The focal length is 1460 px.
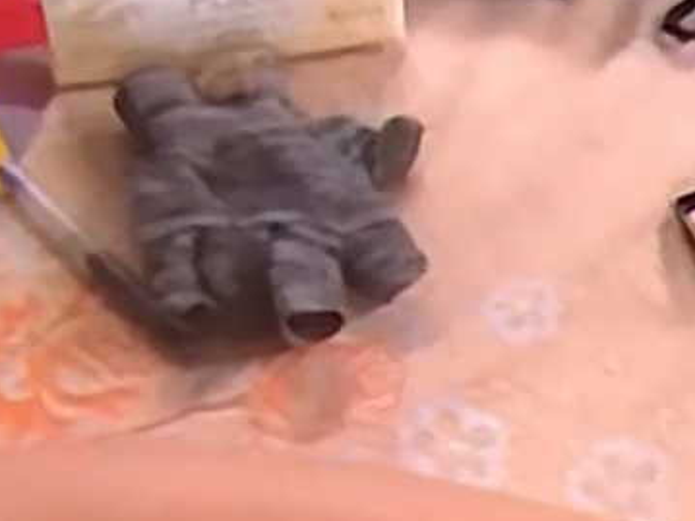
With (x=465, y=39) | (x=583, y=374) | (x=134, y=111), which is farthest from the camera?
(x=465, y=39)

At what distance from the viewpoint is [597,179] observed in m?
0.53

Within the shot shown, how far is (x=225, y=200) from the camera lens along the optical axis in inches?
19.05

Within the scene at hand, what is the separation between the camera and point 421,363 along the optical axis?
46.5cm

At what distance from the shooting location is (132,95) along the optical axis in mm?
532

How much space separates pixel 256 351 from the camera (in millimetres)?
465

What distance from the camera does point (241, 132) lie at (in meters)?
0.51

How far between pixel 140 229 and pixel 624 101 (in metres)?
0.20

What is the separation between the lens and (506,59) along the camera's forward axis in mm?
585

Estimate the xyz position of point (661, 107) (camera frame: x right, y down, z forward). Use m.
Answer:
(0.121, -0.059, 0.558)

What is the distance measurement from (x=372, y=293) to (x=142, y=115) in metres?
0.11

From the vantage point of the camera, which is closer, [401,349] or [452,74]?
[401,349]

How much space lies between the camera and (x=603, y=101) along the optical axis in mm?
563

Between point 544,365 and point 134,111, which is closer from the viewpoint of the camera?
point 544,365

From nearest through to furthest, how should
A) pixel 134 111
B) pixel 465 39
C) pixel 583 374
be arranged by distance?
pixel 583 374 → pixel 134 111 → pixel 465 39

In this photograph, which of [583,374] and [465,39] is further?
[465,39]

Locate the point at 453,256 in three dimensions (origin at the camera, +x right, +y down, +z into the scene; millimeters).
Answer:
(36, -1, 500)

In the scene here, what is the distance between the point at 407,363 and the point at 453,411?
2.4 centimetres

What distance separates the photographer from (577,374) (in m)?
0.47

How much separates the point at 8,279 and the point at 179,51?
4.72 inches

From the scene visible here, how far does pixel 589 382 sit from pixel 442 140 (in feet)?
0.40

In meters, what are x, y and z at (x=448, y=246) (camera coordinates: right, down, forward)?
(0.035, -0.005, 0.502)

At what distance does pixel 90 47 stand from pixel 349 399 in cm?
18.9
